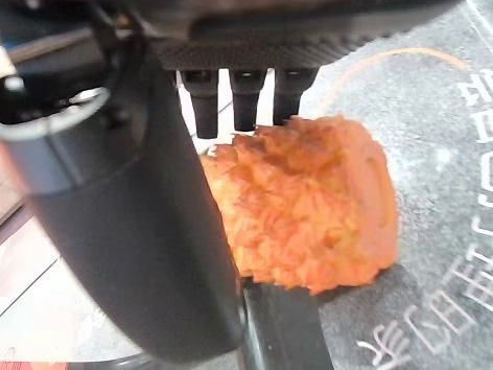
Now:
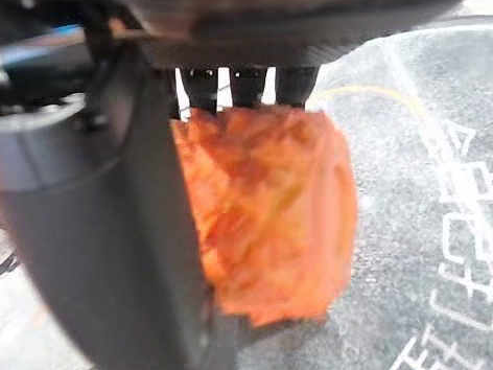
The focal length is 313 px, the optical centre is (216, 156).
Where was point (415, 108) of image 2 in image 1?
[453, 61]
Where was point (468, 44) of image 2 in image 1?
out of view
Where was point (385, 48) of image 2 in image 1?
hidden
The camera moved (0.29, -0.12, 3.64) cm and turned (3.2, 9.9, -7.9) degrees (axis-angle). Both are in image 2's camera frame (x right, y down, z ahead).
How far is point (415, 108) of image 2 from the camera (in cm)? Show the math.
Same point in image 1: (453, 61)
Lens distortion: small
With the camera's turn undone = (453, 61) rotated by (-3.2, -9.9, 7.9) degrees = (383, 115)
Disparity in x = 383 - 415 = -32 px
Pixels from centre = 383 - 216 = 167 px
Depth = (focal length · move right - pixels from centre · move ahead) / disparity = (313 · 0.29 - 167 · 3.64) / (-32) = (90.77 - 607.88) / (-32) = -517.11 / (-32) = 16.2 cm
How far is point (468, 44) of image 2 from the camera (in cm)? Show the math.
Same point in image 1: out of view, so can't triangulate
Depth by eye ≈ 16.9 cm
